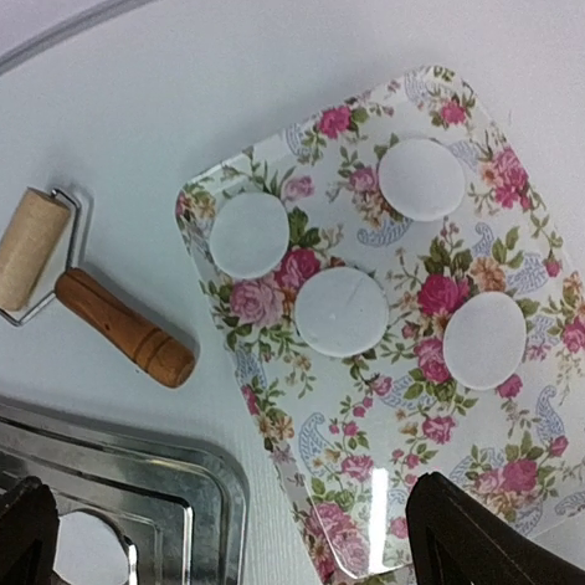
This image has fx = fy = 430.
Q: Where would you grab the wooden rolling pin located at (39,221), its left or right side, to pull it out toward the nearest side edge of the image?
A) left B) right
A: A
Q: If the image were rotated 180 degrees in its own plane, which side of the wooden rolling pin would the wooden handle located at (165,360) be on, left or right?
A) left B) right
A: A
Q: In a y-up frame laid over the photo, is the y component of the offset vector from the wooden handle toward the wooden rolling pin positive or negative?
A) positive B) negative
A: A
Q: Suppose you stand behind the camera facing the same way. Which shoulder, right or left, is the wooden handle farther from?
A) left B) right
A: B
